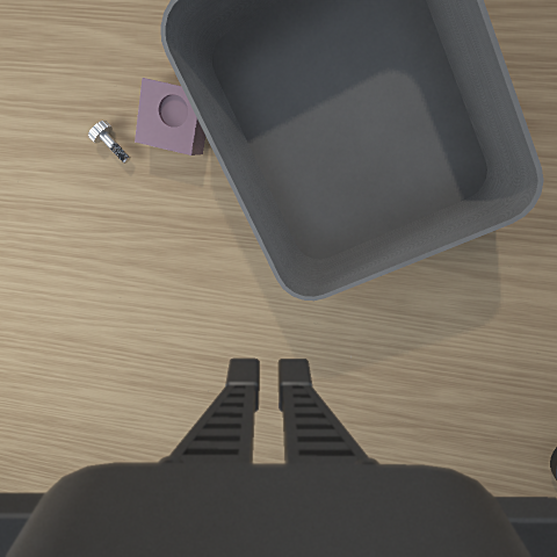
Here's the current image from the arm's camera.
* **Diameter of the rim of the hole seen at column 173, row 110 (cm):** 3 centimetres
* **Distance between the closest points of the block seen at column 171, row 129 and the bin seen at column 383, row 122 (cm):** 1 centimetre
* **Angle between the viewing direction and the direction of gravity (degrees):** 19 deg
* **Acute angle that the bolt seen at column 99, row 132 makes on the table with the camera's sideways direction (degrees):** 47 deg
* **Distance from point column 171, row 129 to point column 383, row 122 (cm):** 23 centimetres
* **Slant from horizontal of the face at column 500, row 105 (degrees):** 90 deg
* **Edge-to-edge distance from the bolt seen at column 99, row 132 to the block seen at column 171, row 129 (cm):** 3 centimetres
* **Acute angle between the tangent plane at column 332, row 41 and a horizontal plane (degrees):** 0 deg
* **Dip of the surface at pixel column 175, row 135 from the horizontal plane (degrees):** 0 deg
